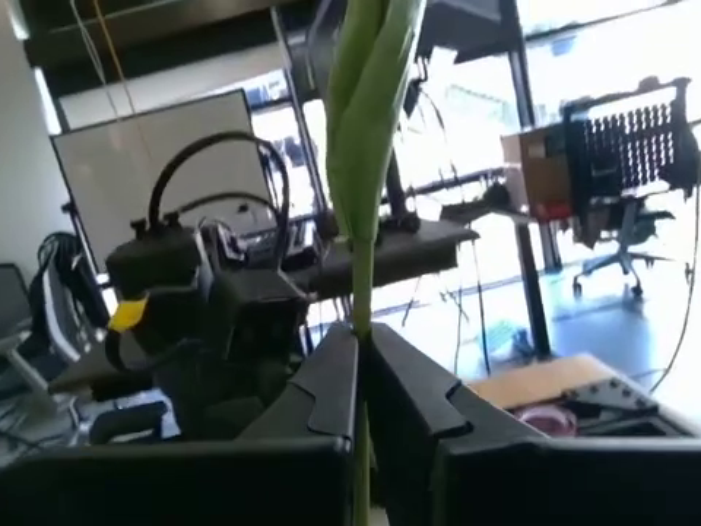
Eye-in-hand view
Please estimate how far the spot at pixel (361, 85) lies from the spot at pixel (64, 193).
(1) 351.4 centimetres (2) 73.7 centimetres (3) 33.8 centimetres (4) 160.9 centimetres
1

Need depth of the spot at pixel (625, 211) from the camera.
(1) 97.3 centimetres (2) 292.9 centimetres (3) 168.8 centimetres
2

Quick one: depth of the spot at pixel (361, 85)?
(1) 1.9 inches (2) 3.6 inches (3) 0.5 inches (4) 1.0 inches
2

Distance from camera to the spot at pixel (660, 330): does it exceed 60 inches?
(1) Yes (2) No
1

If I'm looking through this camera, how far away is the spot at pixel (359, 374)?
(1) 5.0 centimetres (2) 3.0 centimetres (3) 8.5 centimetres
3

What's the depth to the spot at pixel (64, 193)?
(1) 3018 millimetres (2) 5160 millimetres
1

